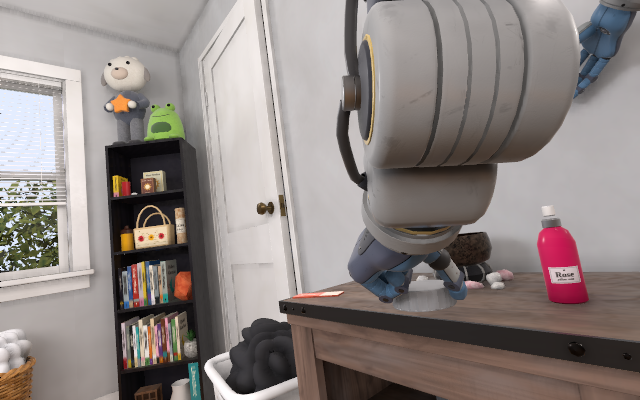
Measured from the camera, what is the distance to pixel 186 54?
2225mm

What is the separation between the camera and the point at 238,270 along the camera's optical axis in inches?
66.47

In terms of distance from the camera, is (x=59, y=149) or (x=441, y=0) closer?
(x=441, y=0)

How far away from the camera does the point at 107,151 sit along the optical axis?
1752 mm

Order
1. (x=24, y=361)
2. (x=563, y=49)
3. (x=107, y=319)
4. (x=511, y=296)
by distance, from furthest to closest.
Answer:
1. (x=107, y=319)
2. (x=24, y=361)
3. (x=511, y=296)
4. (x=563, y=49)

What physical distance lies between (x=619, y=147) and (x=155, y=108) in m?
2.034

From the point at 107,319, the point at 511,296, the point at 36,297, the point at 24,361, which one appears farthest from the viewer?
the point at 107,319

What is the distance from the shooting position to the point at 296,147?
49.73 inches

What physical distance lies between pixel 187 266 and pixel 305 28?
1.480 meters

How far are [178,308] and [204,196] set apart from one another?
69.5 cm

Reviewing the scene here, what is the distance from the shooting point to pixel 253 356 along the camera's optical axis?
873 millimetres

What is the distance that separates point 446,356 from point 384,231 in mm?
311

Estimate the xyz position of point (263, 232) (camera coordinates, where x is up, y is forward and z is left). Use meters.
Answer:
(-0.146, 1.415, 0.254)

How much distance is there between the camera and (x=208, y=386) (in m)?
1.699

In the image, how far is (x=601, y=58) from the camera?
522mm

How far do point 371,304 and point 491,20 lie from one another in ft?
1.609

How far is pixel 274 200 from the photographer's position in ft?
4.339

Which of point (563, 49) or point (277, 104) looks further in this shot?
point (277, 104)

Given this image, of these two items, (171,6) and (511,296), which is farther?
(171,6)

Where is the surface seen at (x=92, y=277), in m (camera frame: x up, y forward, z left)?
(-0.439, 1.784, 1.288)

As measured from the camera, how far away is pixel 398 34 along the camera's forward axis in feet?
0.362

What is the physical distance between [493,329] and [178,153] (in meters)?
2.025

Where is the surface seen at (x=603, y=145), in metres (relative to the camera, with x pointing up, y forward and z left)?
(0.097, 0.563, -0.507)
